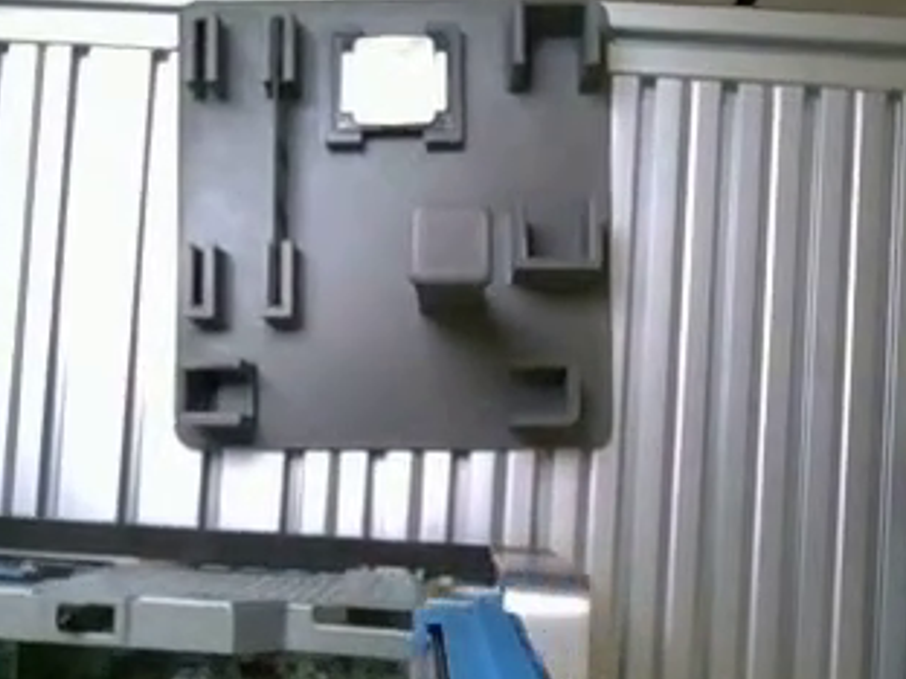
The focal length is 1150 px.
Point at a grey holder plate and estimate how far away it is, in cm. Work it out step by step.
Pixel: (390, 161)
Edges: (394, 1), (394, 445)
Apparent span = 445 - 1 = 444 px
Actual span ~ 21.4 cm
Depth = focal length * actual span / apparent span = 1150 * 21.4 / 444 = 55.4 cm
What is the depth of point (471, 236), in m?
0.408
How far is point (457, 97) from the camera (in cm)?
53.7
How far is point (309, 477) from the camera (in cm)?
54.9
